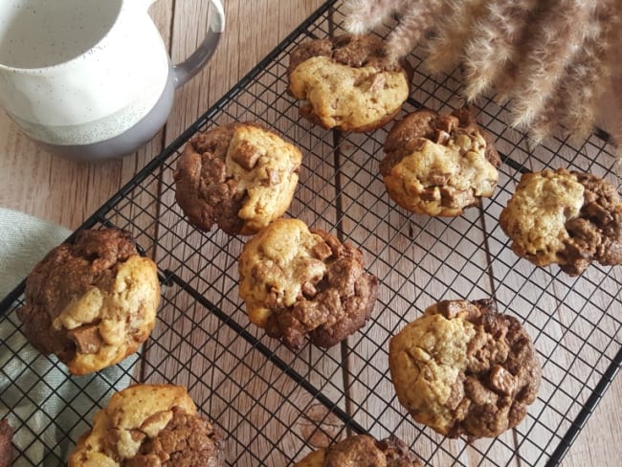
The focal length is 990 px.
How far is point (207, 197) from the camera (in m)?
0.520
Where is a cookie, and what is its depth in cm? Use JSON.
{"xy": [465, 368], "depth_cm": 48.0}
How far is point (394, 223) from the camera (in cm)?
56.9
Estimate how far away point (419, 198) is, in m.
0.532
